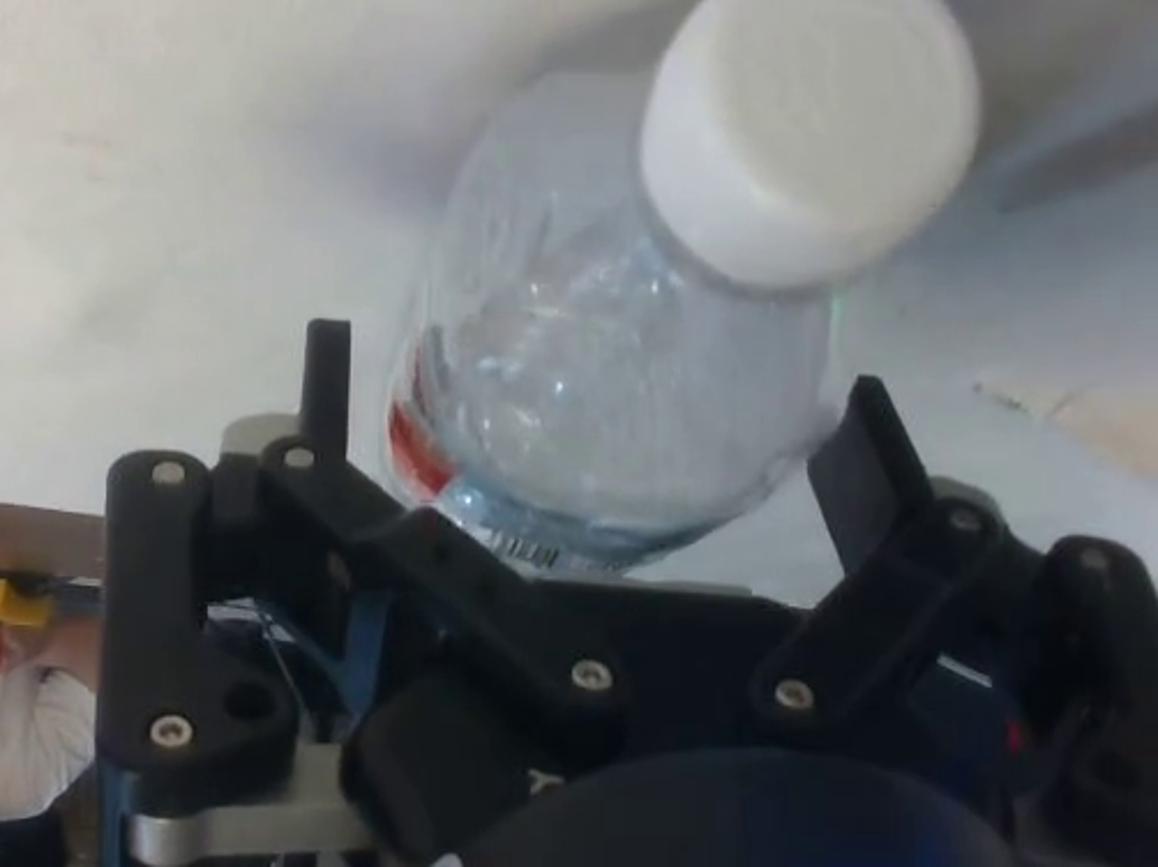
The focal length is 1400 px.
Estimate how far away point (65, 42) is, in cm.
21.5
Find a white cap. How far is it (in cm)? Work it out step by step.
Position in the image: (808, 125)
Endpoints: (640, 138), (979, 138)
Size in the image = 979 - 640 = 339 px
Physical size ≈ 3.5 cm
Depth = focal length × physical size / size in the image = 1400 × 3.5 / 339 = 14.5 cm
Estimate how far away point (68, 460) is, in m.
0.527
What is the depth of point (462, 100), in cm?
22.1
